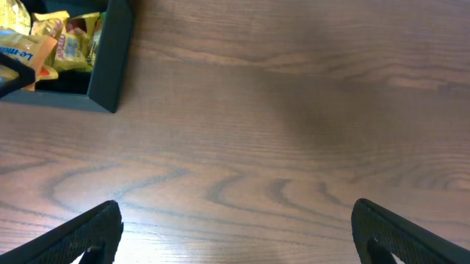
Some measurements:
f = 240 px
Question: Which direction and how far sideways to align the fingertips with the yellow crinkly snack packet located at column 74, row 42?
Answer: 236 mm left

Question: how far ahead of the gripper tips is the yellow crinkly snack packet located at column 74, row 42 along its axis
Answer: 299 mm

